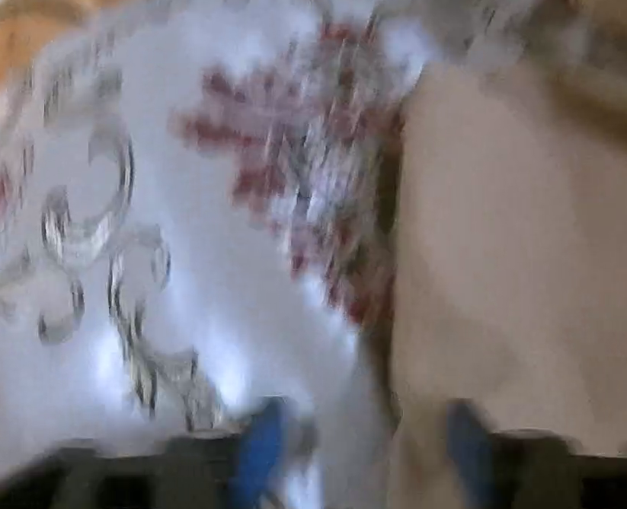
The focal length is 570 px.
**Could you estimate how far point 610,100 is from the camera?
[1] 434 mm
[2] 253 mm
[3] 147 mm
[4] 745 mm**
2

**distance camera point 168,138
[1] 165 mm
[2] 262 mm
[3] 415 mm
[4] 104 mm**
2

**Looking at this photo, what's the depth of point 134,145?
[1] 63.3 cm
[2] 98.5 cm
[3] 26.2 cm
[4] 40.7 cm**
3

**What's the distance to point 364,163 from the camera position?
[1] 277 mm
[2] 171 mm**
1

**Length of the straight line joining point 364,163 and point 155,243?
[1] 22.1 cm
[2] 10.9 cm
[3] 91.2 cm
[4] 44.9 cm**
2

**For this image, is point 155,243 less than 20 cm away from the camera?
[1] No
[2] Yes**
1

